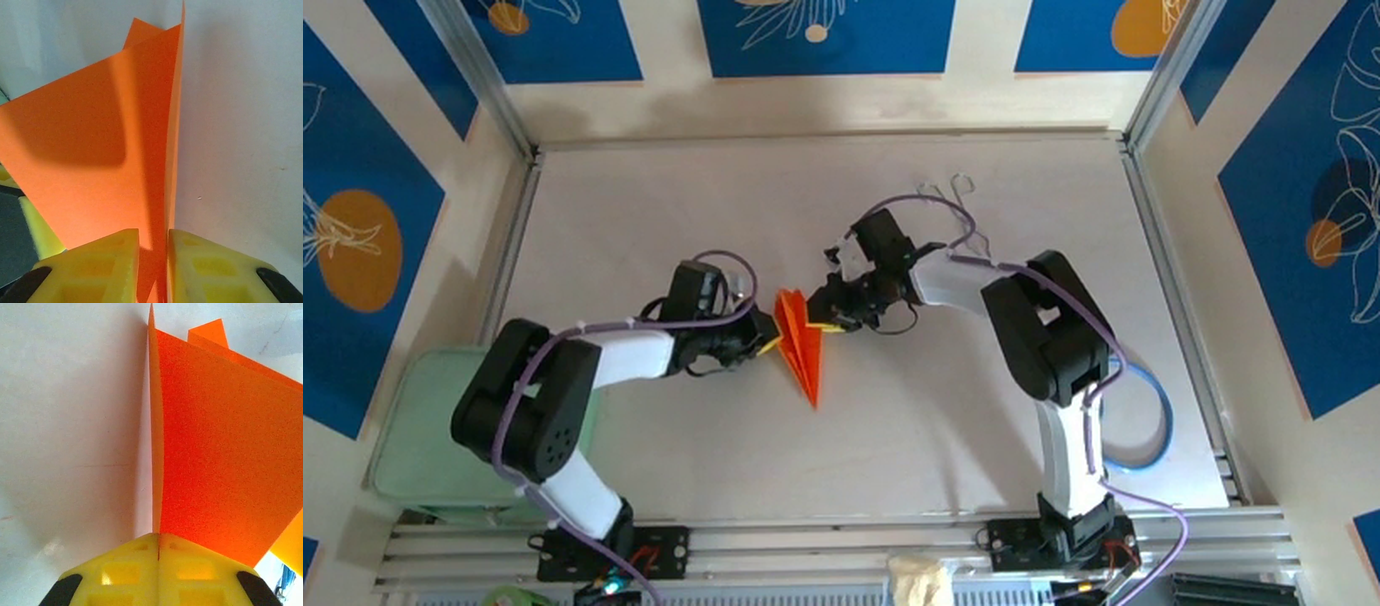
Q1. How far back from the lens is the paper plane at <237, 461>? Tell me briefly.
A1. Looks like 10.2 centimeters.

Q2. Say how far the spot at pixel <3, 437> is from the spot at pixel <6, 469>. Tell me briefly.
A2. About 1.0 centimeters apart.

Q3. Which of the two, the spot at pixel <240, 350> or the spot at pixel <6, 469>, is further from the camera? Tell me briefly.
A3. The spot at pixel <240, 350>.

